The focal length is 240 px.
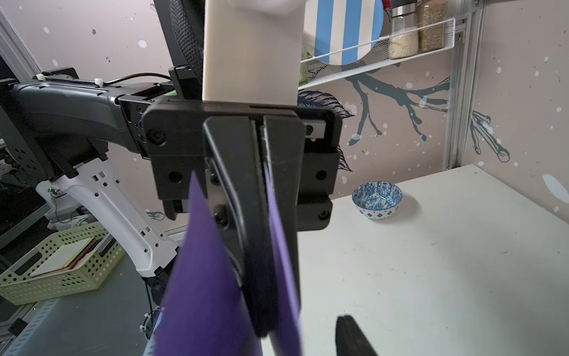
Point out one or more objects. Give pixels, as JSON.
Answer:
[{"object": "sheet", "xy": [207, 312]}]

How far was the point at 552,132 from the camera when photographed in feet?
1.566

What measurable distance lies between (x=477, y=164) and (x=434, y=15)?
1.357 feet

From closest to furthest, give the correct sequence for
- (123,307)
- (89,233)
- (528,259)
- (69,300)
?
(528,259) < (123,307) < (69,300) < (89,233)

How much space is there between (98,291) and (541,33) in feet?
3.743

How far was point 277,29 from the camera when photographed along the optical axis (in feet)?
0.376

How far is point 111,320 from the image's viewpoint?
549mm

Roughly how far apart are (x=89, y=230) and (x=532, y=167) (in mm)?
1257

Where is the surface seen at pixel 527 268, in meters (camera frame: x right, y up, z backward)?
(0.432, -0.151, -0.406)

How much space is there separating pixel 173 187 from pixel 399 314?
43.0 centimetres

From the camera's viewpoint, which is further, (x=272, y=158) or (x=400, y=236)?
(x=400, y=236)

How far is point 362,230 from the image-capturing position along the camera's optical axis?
0.585 metres

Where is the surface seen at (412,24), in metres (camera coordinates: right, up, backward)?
(0.274, 0.306, -0.522)

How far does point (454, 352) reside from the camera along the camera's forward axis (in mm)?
336

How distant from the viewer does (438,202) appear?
59.8 cm

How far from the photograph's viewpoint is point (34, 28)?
55.2cm

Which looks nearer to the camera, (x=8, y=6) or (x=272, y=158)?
(x=272, y=158)

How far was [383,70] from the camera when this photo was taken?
2.120 ft
